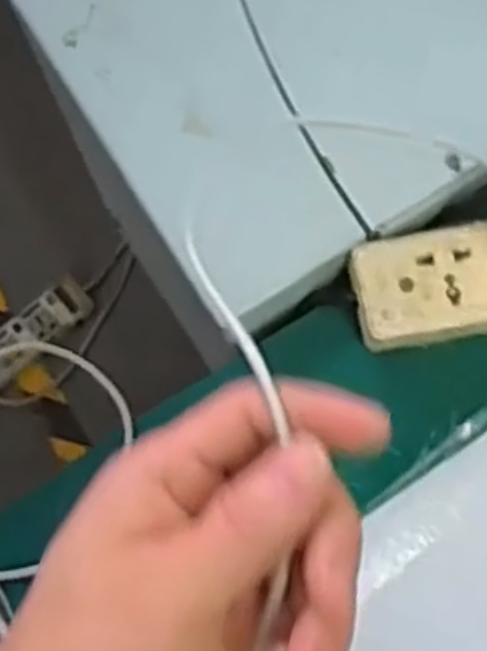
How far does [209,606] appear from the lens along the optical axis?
0.847 feet

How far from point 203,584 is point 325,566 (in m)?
0.033

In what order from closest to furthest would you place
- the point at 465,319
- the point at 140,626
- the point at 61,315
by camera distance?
the point at 140,626 < the point at 465,319 < the point at 61,315

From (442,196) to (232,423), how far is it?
25.3 cm

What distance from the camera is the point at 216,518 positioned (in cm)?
26.2

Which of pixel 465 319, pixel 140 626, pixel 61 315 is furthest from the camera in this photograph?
pixel 61 315

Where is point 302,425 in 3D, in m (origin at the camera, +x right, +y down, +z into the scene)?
(0.017, 0.028, 0.273)

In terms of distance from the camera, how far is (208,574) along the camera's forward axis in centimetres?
25.7

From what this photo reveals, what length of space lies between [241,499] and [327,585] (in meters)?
0.032

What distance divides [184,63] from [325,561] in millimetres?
336

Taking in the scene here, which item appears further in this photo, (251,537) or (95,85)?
(95,85)

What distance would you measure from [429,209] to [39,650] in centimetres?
30.9

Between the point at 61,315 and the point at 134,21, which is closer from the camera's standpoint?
the point at 134,21

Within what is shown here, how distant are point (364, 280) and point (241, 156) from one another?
10.1 cm

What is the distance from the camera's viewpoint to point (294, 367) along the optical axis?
49.2 cm

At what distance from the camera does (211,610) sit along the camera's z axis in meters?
0.259

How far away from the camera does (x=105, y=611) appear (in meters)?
0.257

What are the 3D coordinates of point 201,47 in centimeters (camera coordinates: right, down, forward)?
(-2.4, -15.8, 51.6)

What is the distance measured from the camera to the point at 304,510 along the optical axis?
26.1 centimetres

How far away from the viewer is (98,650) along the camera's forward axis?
0.254 m

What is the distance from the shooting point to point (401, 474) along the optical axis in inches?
19.09

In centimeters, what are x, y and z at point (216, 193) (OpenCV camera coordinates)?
(-1.5, -7.3, 51.0)

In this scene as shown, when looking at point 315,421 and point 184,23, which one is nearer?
point 315,421
